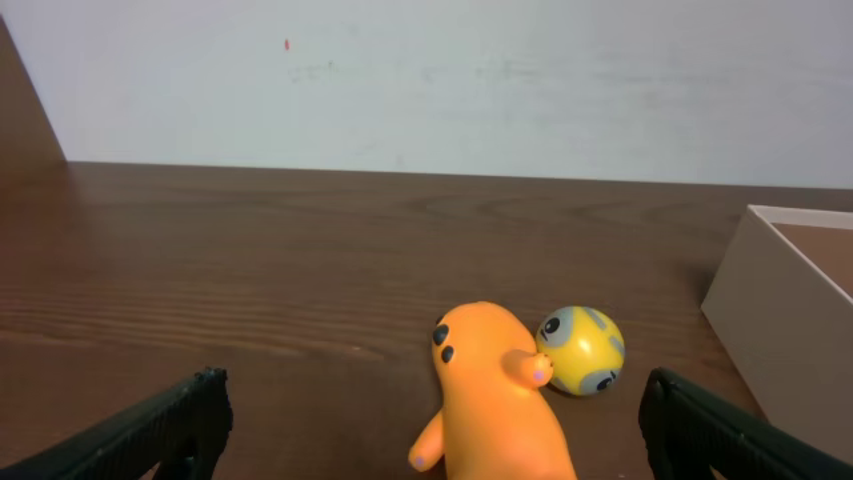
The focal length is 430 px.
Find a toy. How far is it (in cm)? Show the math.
Pixel: (579, 335)
Opposite edges: (565, 308), (599, 390)
Size in pixels = √((599 - 565)² + (390 - 308)²) = 89 px
True size ≈ 5.7 cm
Depth = focal length × true size / size in pixels = 430 × 5.7 / 89 = 27.5 cm
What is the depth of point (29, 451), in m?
0.250
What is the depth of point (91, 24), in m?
0.520
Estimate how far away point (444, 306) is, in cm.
37.3
